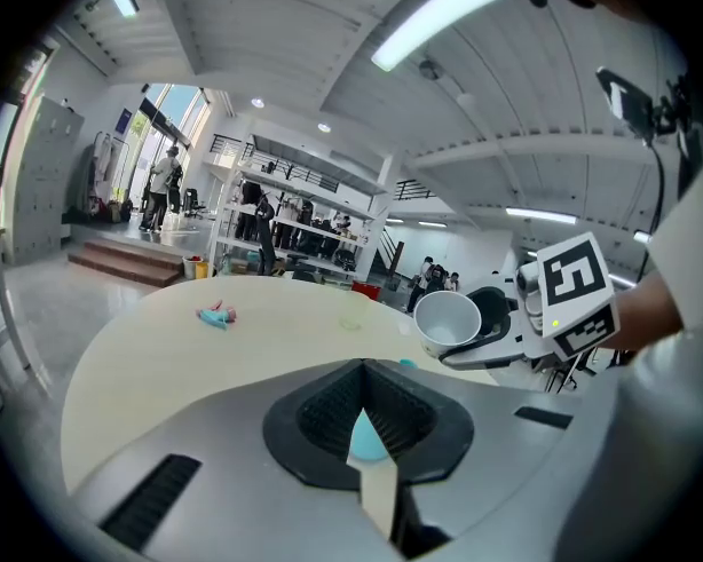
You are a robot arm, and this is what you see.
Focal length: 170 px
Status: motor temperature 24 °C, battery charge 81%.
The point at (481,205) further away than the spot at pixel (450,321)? yep
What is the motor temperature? 24 °C
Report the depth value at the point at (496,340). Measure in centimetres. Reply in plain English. The photo places the point at (496,340) at a depth of 14 centimeters.
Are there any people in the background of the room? Yes, several people can be seen in the background.
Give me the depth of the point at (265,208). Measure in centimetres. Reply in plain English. The point at (265,208) lies at roughly 135 centimeters from the camera.
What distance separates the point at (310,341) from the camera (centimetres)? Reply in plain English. Along the camera's viewing axis, the point at (310,341) is 39 centimeters out.
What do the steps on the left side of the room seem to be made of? Brown wood or tile
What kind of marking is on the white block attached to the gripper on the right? It has black-and-white square patterns that look like printed tracking markers.
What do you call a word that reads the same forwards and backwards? A word that reads the same in both directions is called a palindrome.
